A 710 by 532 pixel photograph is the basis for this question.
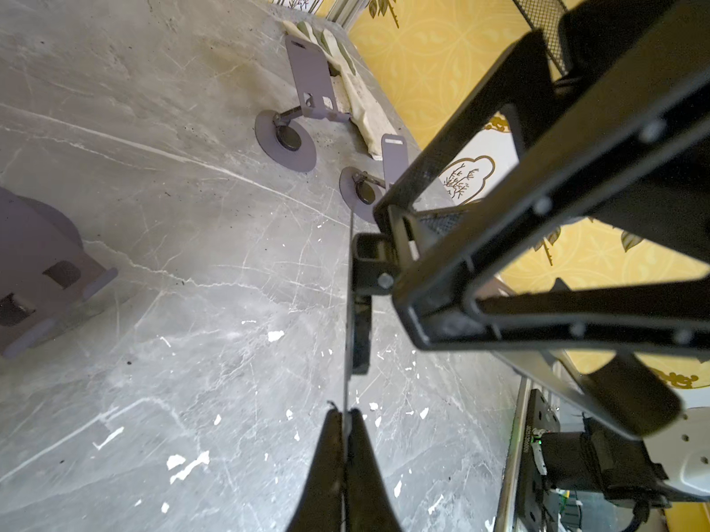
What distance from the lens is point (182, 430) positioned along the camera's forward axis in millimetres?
186

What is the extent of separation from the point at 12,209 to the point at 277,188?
0.201 meters

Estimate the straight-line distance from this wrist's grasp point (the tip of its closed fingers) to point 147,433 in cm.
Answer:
15.0

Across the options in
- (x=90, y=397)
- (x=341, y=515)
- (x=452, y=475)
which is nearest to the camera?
(x=341, y=515)

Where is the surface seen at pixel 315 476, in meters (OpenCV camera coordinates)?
(-0.009, 0.045, 0.068)

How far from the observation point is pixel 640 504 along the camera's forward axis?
343mm

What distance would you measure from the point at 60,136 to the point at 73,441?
7.56 inches

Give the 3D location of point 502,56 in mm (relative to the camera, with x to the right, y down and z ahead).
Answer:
(57, -76, 116)

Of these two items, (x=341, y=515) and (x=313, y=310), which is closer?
(x=341, y=515)

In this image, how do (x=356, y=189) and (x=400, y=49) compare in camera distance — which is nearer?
(x=356, y=189)

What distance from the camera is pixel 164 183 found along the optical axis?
0.778 feet

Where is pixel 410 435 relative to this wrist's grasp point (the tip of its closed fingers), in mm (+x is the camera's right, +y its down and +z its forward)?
(61, 112, 213)

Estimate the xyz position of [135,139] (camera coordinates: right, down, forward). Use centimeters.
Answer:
(-18.4, -9.9, 23.5)

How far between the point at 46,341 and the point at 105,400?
46 mm

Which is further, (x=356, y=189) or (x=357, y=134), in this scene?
(x=357, y=134)

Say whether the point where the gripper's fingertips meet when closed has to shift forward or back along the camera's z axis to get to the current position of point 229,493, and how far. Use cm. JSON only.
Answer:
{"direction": "forward", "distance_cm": 9.5}

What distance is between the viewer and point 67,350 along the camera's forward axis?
16.4 centimetres

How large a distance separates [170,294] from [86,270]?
0.052m

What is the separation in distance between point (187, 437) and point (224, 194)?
187mm

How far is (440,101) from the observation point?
616 mm

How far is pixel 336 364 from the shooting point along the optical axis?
0.928ft

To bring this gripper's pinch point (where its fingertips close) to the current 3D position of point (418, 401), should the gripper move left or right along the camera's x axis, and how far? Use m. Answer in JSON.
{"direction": "right", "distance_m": 0.074}

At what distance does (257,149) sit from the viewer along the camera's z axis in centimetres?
32.1

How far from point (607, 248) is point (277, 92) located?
63.1cm

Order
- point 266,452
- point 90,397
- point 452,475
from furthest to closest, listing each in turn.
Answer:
point 452,475
point 266,452
point 90,397

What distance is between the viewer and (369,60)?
648mm

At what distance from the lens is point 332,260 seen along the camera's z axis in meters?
0.331
